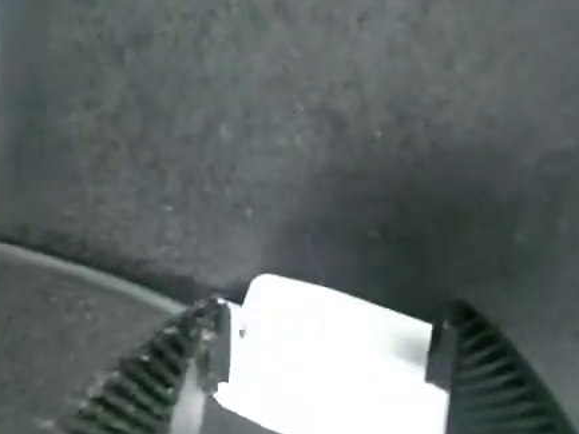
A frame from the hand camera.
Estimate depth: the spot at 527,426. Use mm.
Roughly 89 mm.
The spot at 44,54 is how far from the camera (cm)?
Somewhere near 11.3 cm.
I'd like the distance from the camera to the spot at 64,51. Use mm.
Looks like 113 mm.
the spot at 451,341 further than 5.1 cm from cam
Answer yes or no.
yes
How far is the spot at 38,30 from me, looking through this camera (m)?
The camera is 0.111 m from the spot at 38,30.
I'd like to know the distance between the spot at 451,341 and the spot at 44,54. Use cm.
Somewhere around 9.2 cm.
